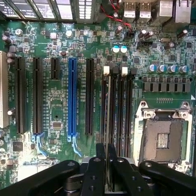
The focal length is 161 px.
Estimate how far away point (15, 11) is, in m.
0.165
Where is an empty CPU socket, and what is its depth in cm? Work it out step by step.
Location: (162, 139)
Opposite edges: (143, 139), (180, 142)
Size in the image = sqrt((180 - 143)^2 + (142 - 139)^2) = 37 px
Actual size ≈ 4.9 cm
Distance from the camera = focal length * actual size / size in the image = 161 * 4.9 / 37 = 21.3 cm
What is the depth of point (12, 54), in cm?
17.9
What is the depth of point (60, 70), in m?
0.193
